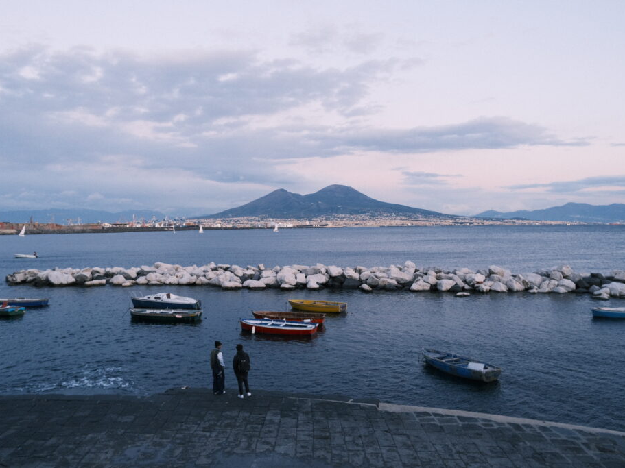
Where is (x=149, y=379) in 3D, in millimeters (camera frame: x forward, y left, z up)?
(19964, 7117, -6402)

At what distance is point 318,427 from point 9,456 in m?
7.22

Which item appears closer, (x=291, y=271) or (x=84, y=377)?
(x=84, y=377)

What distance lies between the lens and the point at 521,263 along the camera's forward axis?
7376 centimetres

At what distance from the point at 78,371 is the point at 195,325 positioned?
10377 millimetres

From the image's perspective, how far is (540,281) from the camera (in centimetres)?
4335

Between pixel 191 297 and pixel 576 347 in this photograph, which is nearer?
pixel 576 347

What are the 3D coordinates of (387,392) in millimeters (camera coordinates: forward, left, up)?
(18656, -3017, -6419)

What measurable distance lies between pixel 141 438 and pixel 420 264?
6905cm

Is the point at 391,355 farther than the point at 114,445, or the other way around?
the point at 391,355

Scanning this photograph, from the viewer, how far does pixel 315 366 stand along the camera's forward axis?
2204cm

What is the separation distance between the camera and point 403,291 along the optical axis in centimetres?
4349

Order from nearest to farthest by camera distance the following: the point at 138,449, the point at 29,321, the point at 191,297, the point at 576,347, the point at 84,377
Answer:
the point at 138,449
the point at 84,377
the point at 576,347
the point at 29,321
the point at 191,297

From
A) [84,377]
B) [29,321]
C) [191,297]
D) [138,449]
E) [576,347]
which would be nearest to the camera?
[138,449]

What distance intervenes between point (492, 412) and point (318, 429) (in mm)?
8311

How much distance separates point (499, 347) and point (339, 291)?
68.7ft

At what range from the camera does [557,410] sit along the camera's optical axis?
55.3ft

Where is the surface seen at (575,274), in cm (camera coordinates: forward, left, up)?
(4506, -2543, -395)

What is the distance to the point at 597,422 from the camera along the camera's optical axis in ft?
52.4

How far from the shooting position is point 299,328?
2788 centimetres

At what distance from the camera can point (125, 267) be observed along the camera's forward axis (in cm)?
7383

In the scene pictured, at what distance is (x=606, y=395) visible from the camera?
18.4m

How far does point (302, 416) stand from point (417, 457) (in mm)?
3435
